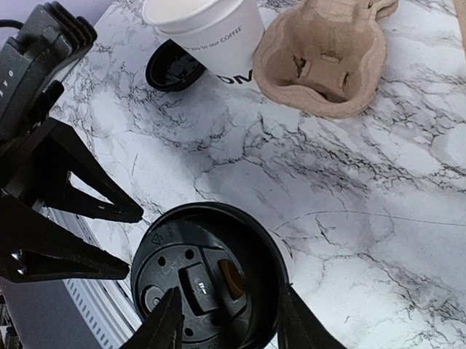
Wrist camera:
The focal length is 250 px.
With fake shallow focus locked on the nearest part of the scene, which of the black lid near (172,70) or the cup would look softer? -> the black lid
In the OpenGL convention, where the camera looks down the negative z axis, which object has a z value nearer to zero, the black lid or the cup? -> the cup
